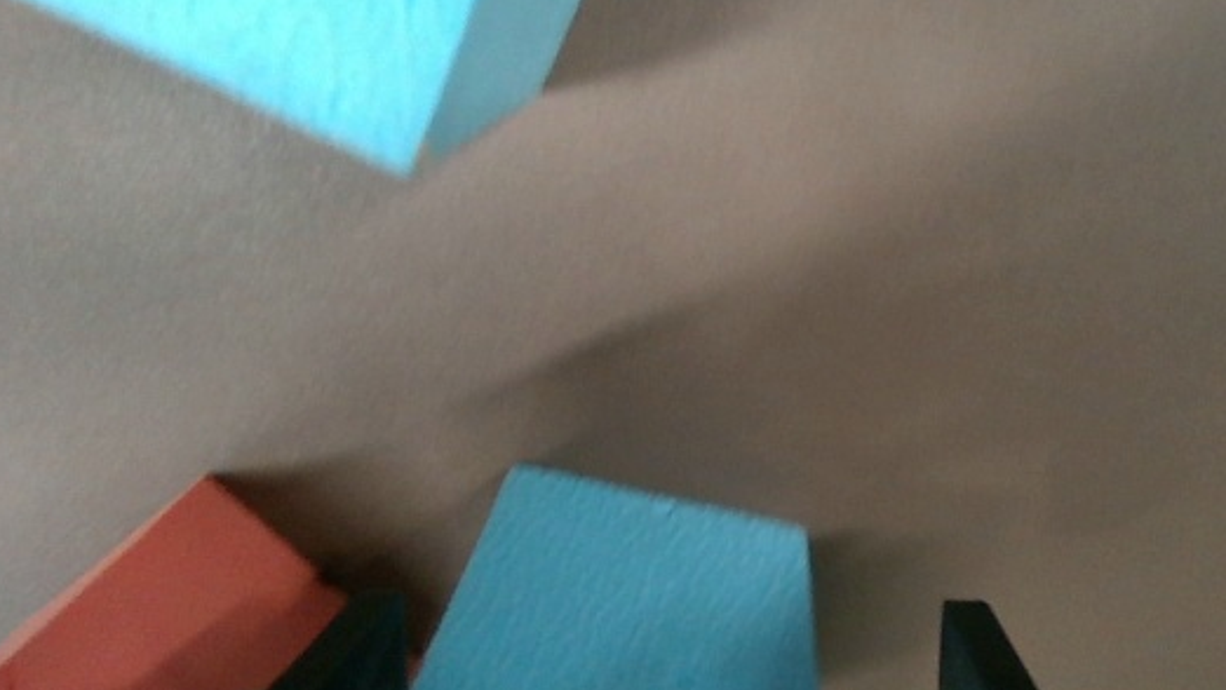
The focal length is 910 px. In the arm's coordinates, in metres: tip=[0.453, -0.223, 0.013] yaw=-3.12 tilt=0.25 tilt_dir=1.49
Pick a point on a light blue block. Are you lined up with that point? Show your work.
Light blue block: at (618, 658)
Spot straight below the gripper: (673, 647)
Error right in the picture ≈ -0.006 m
Error up in the picture ≈ 0.018 m
Picture right, in the arm's axes = (cos(yaw), sin(yaw)) = (cos(-3.12), sin(-3.12)) = (-1.000, -0.022)
Picture up, in the arm's axes = (-sin(yaw), cos(yaw)) = (0.022, -1.000)
Move = error right · picture right + error up · picture up = -0.006 · (-1.000, -0.022) + 0.018 · (0.022, -1.000) = (0.006, -0.018) m
Goal = tip + move = (0.453, -0.223) + (0.006, -0.018) = (0.459, -0.241) m
Length of the move = √(0.006² + (-0.018)²) = 0.019 m
Lined up (within 0.02 m)? 0.019 < 0.02, so yes
